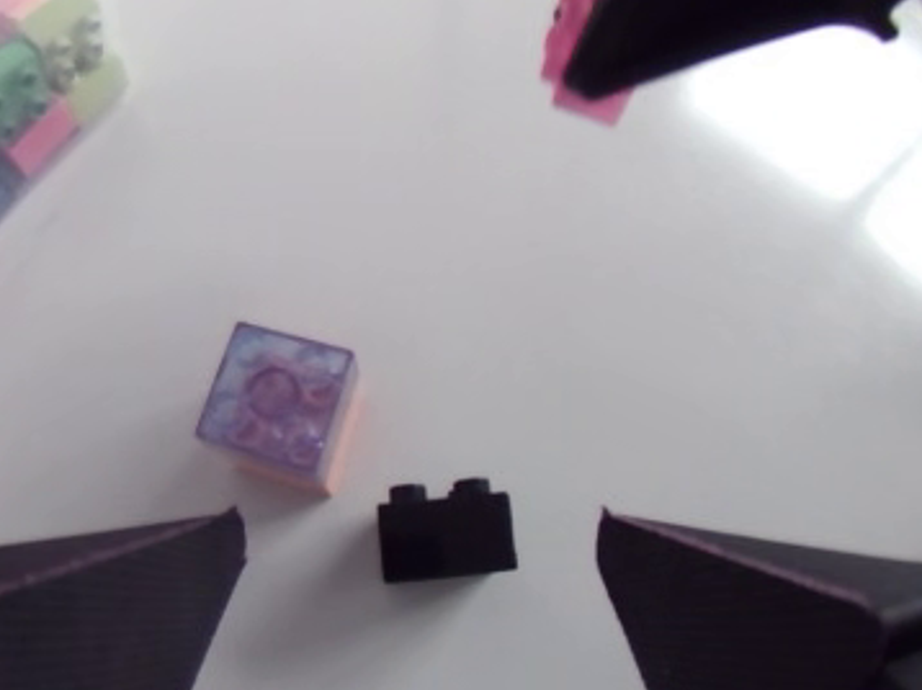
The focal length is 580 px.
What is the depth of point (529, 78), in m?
0.224
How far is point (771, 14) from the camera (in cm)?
7.4
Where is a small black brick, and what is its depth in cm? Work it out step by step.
Location: (449, 534)
Edge pixels: (380, 536), (511, 523)
Apparent size = √((511 − 380)² + (536 − 523)²) = 132 px
Actual size ≈ 3.1 cm
Depth = focal length × actual size ÷ apparent size = 580 × 3.1 ÷ 132 = 13.6 cm
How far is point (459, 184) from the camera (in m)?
0.203
